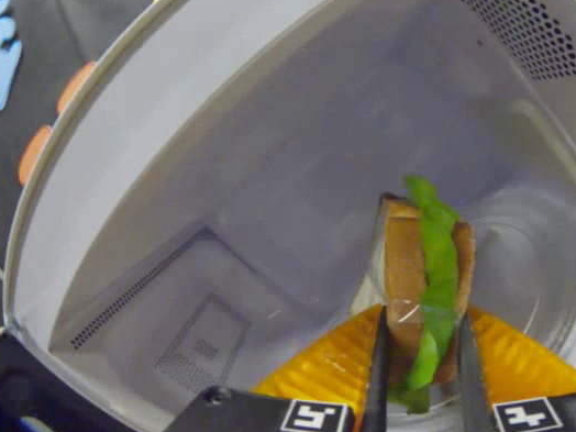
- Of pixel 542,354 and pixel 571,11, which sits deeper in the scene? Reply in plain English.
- Pixel 542,354, it's more distant.
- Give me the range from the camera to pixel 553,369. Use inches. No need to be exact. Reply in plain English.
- About 3 inches.
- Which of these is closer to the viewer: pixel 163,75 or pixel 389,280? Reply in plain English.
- Pixel 163,75.
